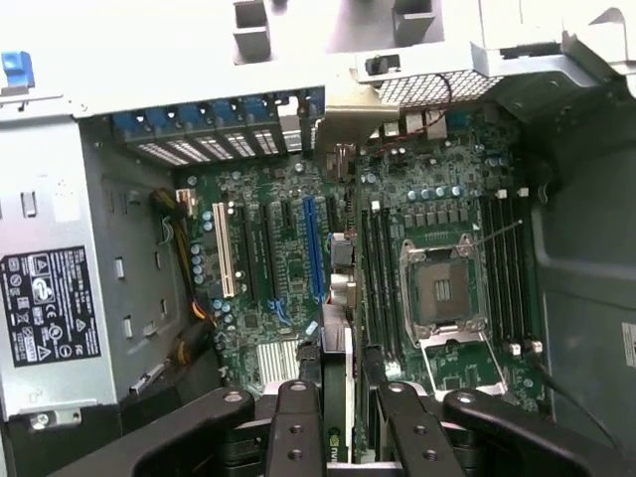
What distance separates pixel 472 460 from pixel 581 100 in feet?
0.865

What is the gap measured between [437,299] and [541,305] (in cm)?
9.9

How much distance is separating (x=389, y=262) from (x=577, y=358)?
0.580 ft

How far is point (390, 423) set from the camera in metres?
0.088

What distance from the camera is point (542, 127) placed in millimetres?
329

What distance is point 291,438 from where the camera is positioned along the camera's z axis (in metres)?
0.080

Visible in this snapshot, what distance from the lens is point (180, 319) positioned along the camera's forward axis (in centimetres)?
34.0

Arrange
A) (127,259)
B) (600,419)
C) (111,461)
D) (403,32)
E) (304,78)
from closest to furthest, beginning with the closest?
(111,461) < (304,78) < (127,259) < (600,419) < (403,32)

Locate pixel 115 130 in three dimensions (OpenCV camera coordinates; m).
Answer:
(-0.132, -0.074, 0.255)

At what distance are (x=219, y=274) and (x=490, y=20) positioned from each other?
14.39 inches

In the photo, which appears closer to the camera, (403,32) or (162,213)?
(162,213)

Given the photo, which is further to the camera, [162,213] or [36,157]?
[162,213]

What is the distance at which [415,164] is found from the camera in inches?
14.47

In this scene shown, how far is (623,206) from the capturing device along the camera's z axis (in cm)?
25.5

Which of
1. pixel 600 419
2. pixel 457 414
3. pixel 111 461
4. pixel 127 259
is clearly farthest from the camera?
pixel 600 419

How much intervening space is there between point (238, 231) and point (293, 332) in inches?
4.27

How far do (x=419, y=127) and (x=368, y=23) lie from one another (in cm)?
12.8

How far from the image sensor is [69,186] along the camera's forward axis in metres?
0.221

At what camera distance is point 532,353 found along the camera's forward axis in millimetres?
361

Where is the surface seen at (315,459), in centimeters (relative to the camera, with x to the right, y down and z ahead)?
(0.0, 4.0, 7.3)

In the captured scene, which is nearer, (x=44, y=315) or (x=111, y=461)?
(x=111, y=461)

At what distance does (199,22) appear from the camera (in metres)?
0.378

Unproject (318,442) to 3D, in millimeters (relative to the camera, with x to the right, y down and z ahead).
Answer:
(0, 40, 79)
